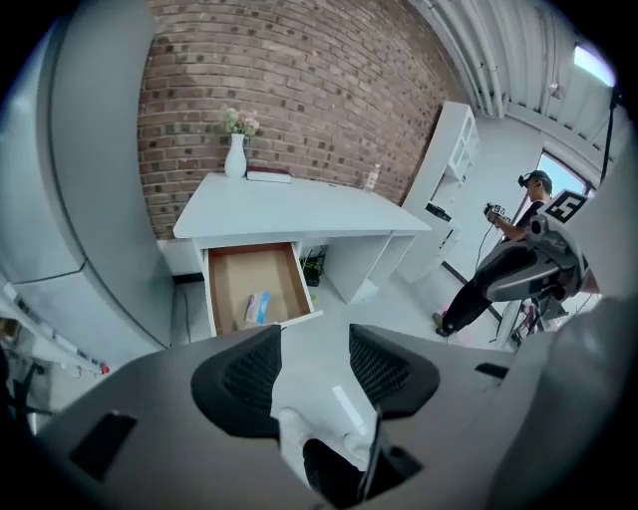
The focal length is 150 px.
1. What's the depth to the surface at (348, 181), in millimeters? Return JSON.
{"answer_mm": 1223}
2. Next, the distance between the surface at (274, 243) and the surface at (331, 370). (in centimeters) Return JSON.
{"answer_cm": 85.8}
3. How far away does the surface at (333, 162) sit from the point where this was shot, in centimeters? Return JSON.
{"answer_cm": 103.8}
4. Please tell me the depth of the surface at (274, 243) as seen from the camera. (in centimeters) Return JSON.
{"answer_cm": 61.9}
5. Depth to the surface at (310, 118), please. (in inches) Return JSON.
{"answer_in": 29.6}
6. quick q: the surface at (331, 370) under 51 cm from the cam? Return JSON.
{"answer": false}
